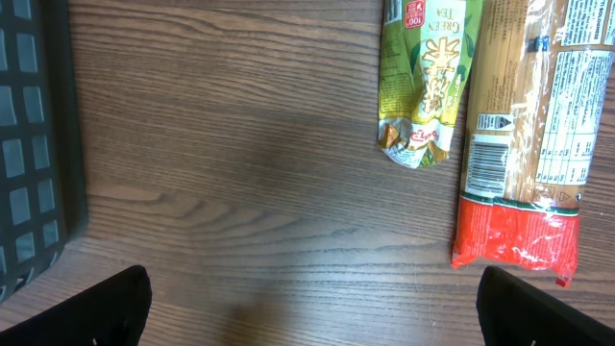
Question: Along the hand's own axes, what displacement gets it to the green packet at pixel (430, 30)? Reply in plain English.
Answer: Roughly 0.073 m to the right, 0.068 m up and 0.135 m forward.

